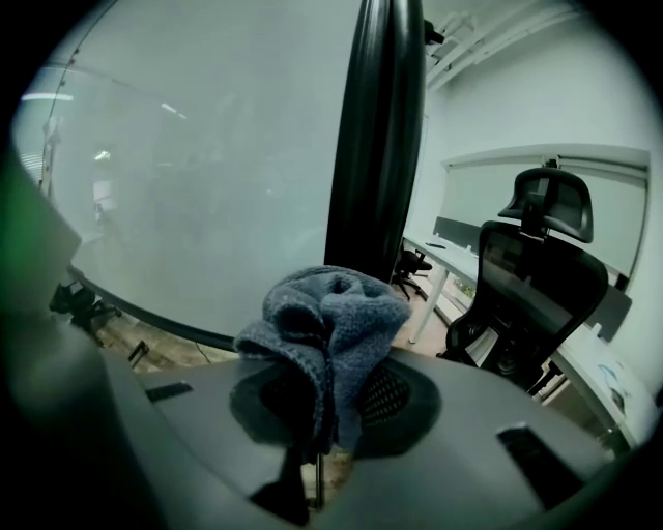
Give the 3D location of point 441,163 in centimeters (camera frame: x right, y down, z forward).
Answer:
(139.2, -137.1, 163.2)

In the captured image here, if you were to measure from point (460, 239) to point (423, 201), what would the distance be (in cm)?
76.5

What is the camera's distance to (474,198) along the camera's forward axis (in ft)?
4.237

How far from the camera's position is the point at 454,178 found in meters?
1.574

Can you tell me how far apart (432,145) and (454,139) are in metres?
0.299

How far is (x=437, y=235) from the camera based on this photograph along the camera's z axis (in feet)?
5.677

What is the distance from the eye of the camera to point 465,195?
4.661 ft

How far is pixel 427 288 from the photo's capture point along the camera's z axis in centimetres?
200.7

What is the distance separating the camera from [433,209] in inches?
72.79

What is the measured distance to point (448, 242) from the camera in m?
1.509

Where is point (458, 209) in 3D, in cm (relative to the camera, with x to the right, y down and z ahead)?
(144.5, -67.1, 153.5)

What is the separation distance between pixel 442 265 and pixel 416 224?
4.077 ft

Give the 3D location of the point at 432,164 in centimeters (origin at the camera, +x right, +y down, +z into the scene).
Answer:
(125.7, -134.6, 166.4)

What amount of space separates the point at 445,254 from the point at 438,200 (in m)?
1.290

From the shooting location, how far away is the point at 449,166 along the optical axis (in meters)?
1.617

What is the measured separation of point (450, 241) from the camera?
1520 millimetres
